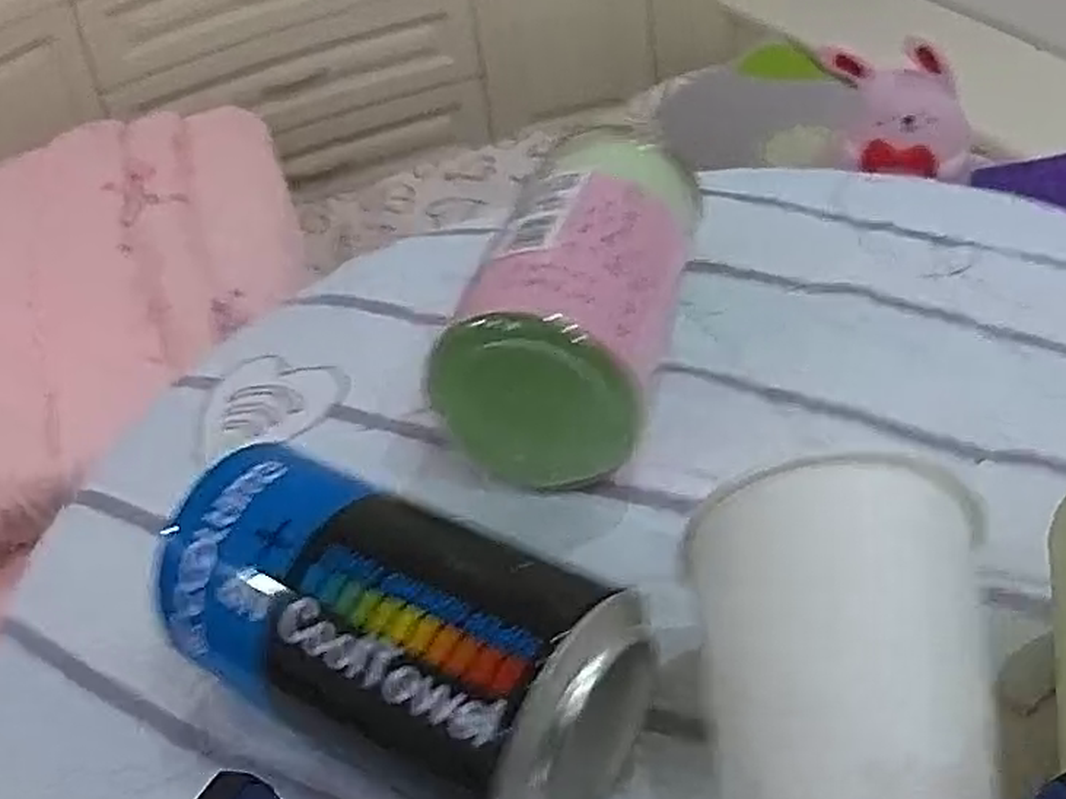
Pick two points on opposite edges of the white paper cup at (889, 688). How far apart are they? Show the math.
Actual size: about 5.8 cm
Endpoints: (705, 702), (990, 681)
Size in pixels = sqrt((990 - 705)^2 + (702 - 681)^2) = 286 px
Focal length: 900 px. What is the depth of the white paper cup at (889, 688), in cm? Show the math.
Depth = focal length * actual size / size in pixels = 900 * 5.8 / 286 = 18.3 cm
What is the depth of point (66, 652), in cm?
23.9
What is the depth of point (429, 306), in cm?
34.8
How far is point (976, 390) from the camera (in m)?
0.299
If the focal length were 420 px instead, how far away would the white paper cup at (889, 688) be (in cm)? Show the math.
Depth = focal length * actual size / size in pixels = 420 * 5.8 / 286 = 8.5 cm
